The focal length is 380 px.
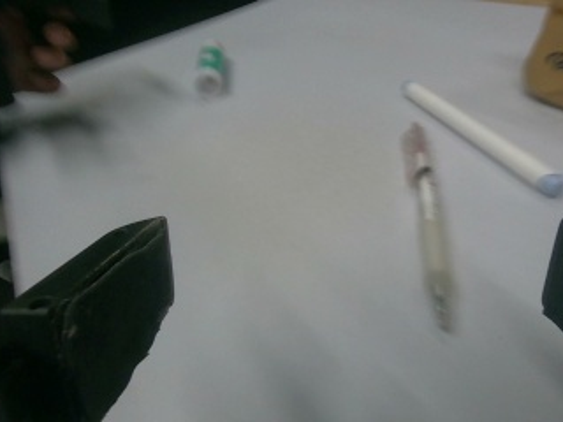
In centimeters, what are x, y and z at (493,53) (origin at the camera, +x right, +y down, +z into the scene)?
(18.2, -13.6, 31.1)

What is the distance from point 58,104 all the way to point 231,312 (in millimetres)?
388

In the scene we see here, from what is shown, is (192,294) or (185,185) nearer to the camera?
(192,294)

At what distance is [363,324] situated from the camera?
15.8 centimetres

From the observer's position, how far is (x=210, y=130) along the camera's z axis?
32.1 cm

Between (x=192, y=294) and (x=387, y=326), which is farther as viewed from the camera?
(x=192, y=294)

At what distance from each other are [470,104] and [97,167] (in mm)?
290

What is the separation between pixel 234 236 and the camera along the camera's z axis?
219 millimetres

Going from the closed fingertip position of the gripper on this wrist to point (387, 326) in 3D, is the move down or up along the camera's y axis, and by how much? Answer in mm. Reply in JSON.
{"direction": "down", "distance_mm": 41}

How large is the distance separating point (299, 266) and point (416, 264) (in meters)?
0.056

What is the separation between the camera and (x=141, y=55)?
0.526m

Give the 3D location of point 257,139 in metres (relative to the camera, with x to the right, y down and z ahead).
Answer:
(-0.017, -0.054, 0.292)

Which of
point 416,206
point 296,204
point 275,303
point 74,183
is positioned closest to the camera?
point 275,303

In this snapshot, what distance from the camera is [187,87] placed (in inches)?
15.95

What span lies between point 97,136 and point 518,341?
362 mm

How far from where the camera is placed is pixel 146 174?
0.292 meters

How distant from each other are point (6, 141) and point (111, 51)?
22.8cm

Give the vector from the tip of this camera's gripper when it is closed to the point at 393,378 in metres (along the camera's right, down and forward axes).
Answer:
(0.022, 0.056, 0.028)

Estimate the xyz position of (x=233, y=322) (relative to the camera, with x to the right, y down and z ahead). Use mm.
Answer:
(-21, 51, 177)

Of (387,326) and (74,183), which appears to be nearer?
(387,326)

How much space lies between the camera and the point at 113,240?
3.06 inches

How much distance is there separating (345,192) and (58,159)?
262mm

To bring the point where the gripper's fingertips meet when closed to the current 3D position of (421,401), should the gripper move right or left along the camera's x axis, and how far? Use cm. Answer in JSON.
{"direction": "right", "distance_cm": 3.0}

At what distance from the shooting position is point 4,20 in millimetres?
320

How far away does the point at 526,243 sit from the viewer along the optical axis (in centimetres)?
16.6

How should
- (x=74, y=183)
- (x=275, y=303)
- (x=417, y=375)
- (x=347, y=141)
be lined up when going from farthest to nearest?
1. (x=74, y=183)
2. (x=347, y=141)
3. (x=275, y=303)
4. (x=417, y=375)

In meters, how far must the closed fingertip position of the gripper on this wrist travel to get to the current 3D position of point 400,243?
0.084
